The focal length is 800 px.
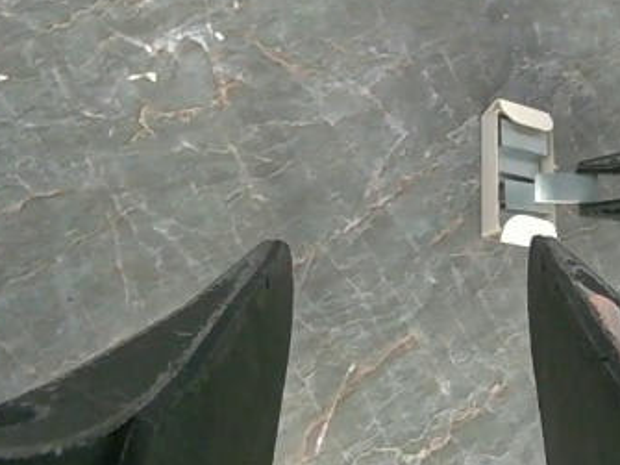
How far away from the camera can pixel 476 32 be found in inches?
14.02

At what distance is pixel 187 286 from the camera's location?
0.274 m

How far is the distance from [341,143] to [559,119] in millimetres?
123

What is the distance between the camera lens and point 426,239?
0.320 m

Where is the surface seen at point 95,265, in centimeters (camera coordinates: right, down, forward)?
(-6.6, 1.0, 26.3)

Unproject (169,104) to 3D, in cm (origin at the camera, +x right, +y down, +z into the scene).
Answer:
(-4.8, -4.5, 28.4)

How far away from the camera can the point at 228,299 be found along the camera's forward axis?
4.49 inches

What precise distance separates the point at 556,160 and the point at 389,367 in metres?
0.134

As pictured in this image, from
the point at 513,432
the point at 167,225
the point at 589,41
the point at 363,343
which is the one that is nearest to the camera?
the point at 167,225

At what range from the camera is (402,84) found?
0.331 m

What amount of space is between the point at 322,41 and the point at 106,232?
0.375 ft

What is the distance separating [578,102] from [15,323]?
0.875 feet

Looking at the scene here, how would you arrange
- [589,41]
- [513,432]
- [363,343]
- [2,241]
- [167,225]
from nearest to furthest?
[2,241] < [167,225] < [363,343] < [513,432] < [589,41]

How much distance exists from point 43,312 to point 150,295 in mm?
32

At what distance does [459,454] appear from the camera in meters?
0.308

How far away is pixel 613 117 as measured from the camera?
38.8cm

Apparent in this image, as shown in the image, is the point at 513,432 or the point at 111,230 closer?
the point at 111,230

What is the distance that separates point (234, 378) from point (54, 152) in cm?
18.1

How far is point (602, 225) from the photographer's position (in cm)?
36.8

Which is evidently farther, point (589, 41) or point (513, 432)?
point (589, 41)

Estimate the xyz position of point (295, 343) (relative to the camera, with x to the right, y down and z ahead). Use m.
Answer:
(-0.004, 0.038, 0.287)

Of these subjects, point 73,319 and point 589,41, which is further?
point 589,41

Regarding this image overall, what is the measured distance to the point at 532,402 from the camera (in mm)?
328
